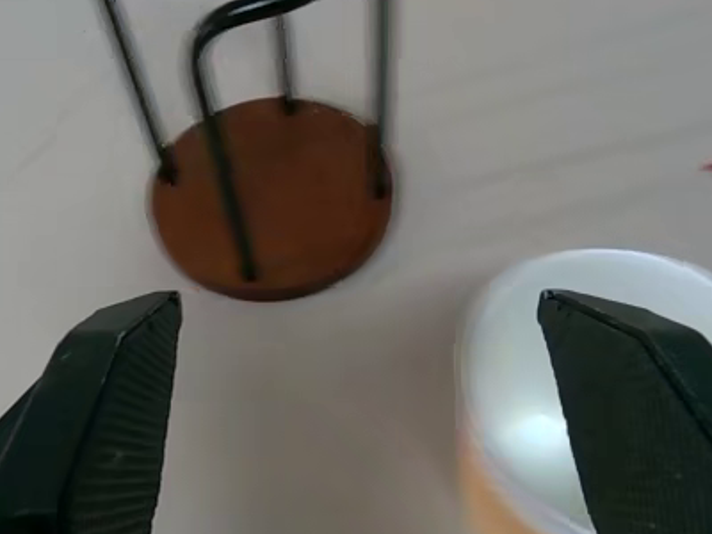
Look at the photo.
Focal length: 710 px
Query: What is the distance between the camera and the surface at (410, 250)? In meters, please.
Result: Roughly 0.286 meters.
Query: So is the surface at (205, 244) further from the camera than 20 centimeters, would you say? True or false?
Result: true
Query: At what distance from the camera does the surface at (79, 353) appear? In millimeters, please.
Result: Somewhere near 74 millimeters.
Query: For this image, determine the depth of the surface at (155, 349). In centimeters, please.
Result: It's roughly 8.8 centimeters from the lens.
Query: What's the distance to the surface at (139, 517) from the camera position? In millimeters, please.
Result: Estimated at 77 millimeters.
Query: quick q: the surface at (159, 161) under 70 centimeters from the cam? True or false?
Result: true
